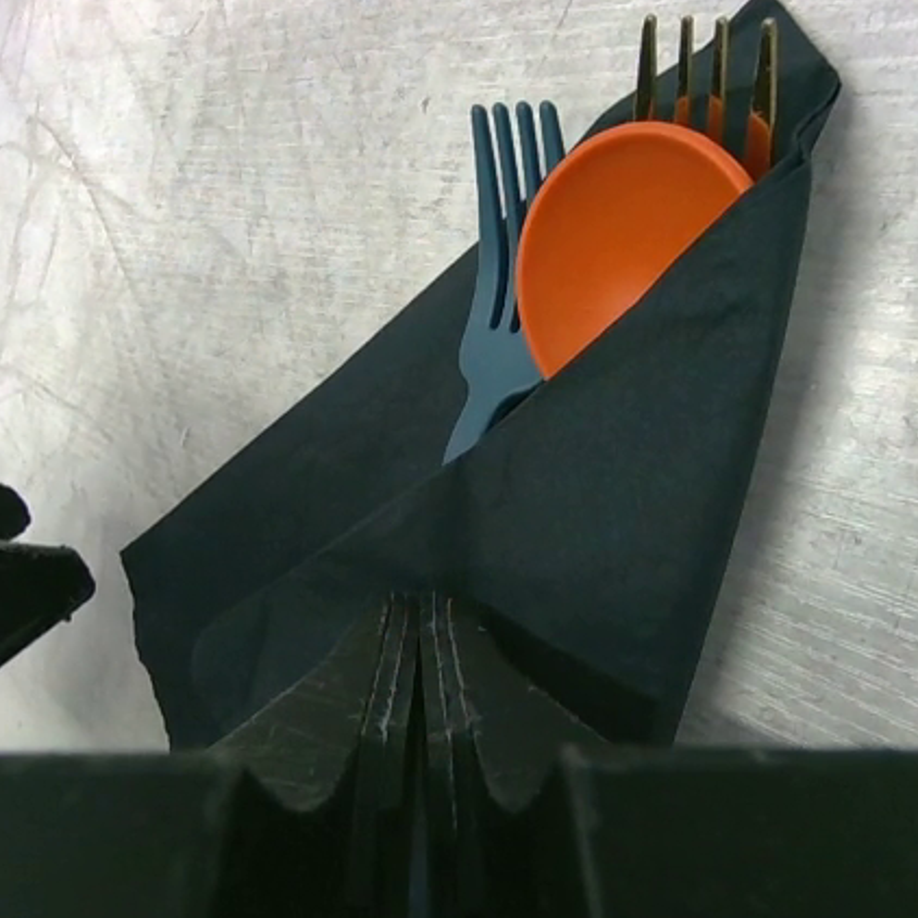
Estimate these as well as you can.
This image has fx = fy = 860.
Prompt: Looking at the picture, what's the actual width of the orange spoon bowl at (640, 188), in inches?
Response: 0.8 inches, roughly.

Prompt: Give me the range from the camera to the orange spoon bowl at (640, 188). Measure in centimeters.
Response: About 12.0 centimeters.

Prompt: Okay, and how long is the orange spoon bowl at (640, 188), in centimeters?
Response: It measures roughly 3.6 centimeters.

